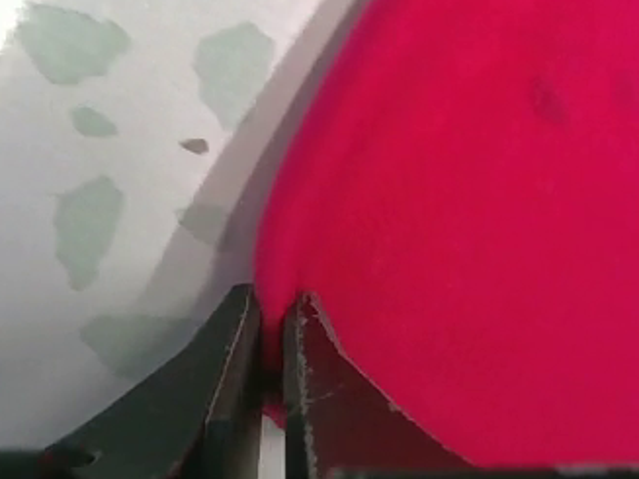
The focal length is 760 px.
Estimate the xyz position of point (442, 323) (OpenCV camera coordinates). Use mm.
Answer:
(26, 18, 165)

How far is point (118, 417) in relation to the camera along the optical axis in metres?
0.087

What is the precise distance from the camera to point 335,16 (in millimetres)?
160

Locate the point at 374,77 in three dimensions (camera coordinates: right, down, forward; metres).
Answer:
(0.011, -0.034, 0.155)

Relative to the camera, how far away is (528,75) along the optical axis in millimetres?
169

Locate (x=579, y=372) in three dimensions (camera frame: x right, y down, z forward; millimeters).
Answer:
(60, 30, 179)

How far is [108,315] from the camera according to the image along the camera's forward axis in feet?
0.478

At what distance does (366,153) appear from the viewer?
157 mm

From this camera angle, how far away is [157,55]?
145mm

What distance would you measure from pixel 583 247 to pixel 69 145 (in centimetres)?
11.5

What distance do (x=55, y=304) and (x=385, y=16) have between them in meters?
0.087

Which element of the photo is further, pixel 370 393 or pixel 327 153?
pixel 327 153

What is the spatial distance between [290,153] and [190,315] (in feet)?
0.124

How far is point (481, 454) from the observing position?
17.0cm

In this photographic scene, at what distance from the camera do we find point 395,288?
6.32 inches

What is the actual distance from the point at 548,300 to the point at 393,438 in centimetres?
10.4

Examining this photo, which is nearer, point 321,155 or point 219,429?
point 219,429

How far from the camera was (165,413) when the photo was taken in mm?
87

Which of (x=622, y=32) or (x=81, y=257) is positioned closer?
(x=81, y=257)

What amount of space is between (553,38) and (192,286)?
0.321 ft

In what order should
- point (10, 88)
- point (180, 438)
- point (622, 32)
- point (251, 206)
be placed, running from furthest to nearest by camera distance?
1. point (622, 32)
2. point (251, 206)
3. point (10, 88)
4. point (180, 438)

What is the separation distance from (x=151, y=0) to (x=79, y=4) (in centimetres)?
1.4

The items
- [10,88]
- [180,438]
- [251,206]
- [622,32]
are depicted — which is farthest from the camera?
[622,32]
